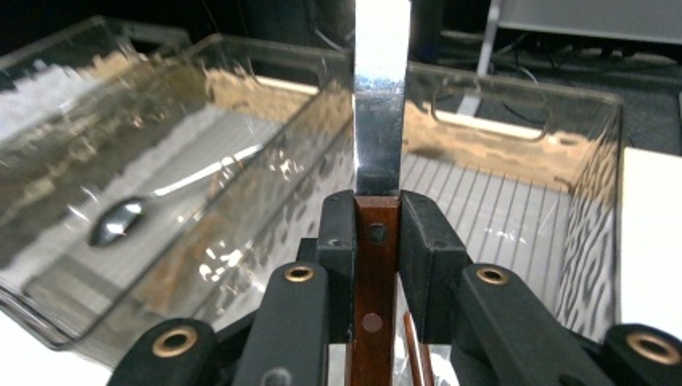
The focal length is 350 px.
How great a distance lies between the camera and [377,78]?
8.6cm

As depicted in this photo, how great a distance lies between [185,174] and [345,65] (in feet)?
0.569

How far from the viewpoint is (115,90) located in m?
0.304

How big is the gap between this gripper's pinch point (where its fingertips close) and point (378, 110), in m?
0.037

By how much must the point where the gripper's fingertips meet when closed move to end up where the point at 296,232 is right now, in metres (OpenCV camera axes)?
(-0.035, 0.017, 0.096)

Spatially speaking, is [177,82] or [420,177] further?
[177,82]

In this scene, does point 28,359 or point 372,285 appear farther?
point 28,359

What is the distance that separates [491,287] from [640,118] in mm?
1621

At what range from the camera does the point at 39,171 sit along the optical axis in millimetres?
269

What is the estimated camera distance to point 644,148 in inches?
45.84

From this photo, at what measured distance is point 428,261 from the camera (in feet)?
0.232

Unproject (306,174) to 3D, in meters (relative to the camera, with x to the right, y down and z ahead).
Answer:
(-0.020, -0.011, 0.201)

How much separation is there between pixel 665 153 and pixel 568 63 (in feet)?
1.929

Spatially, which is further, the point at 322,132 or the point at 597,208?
the point at 322,132

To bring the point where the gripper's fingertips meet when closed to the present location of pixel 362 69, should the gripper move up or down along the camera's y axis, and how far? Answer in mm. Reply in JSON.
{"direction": "up", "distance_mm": 37}

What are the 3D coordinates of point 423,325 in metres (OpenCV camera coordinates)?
(0.017, 0.028, 0.074)

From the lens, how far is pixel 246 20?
1.344 metres

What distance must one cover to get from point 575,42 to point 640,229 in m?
1.731

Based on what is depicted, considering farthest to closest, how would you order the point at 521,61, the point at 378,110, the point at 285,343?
the point at 521,61 > the point at 378,110 > the point at 285,343

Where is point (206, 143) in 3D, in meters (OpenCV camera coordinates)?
(-0.134, -0.049, 0.348)

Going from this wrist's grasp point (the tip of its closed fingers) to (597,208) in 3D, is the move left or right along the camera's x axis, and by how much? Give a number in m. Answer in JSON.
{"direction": "right", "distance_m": 0.132}

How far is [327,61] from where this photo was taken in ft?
0.969

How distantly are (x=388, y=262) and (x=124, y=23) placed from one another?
0.456 m

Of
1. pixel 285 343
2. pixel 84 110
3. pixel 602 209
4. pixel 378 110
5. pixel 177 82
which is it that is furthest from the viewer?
pixel 177 82

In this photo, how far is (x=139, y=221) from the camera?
287 mm

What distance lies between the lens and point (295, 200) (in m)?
0.196

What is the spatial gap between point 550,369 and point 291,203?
15.9 cm
